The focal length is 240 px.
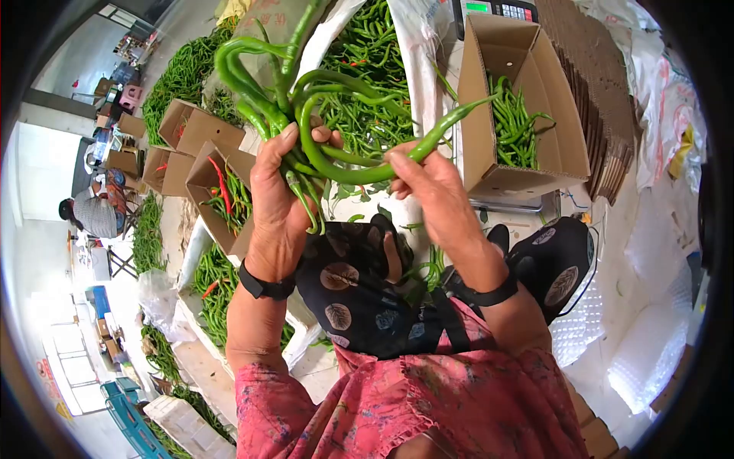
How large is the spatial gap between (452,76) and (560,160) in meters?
0.571

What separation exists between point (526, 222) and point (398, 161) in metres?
0.657

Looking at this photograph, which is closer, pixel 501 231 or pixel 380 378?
pixel 380 378

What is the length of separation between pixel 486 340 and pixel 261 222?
0.393 m

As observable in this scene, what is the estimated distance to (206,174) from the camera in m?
0.745

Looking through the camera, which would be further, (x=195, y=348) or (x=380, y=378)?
(x=195, y=348)

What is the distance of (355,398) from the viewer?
234 millimetres

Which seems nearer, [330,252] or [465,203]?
[465,203]

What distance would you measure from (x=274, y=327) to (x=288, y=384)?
80mm

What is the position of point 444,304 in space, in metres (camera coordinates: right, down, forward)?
(0.174, 0.179, 0.432)

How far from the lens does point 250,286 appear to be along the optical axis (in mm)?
244

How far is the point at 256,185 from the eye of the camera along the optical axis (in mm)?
204

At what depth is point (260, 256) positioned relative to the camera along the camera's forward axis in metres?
0.237

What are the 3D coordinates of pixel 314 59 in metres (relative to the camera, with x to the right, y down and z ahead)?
(-0.139, -0.493, 0.611)

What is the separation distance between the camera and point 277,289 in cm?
25.8

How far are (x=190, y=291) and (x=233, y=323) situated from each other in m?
0.865

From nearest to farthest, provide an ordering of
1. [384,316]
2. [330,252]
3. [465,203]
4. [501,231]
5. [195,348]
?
[465,203] → [330,252] → [384,316] → [501,231] → [195,348]

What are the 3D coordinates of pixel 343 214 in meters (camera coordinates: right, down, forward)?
(-0.052, -0.006, 0.823)

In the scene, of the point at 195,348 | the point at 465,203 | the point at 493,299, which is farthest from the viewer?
the point at 195,348

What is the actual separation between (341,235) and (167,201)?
1546mm

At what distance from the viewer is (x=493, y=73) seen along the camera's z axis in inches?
18.74

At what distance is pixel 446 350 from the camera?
12.69 inches

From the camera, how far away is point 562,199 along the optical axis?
0.578 metres
